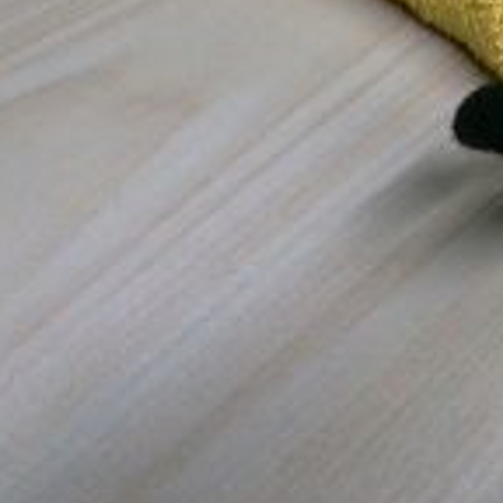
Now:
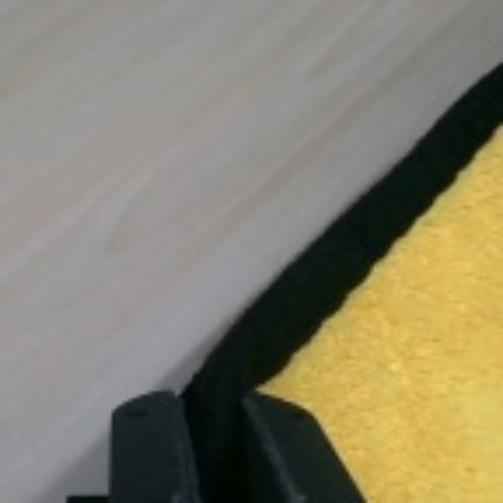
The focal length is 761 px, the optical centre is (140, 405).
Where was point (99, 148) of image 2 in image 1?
out of view
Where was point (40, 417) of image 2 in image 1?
out of view
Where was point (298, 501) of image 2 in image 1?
on the gripper
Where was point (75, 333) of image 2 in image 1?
out of view
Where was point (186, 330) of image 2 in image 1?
out of view
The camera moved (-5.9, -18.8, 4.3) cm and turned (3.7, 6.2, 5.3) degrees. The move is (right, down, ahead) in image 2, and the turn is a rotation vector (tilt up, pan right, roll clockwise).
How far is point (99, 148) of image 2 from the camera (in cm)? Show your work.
In image 1: out of view, so can't triangulate
Depth by eye: about 22.5 cm
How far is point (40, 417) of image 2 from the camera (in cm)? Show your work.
In image 1: out of view, so can't triangulate
Depth by eye: about 17.7 cm
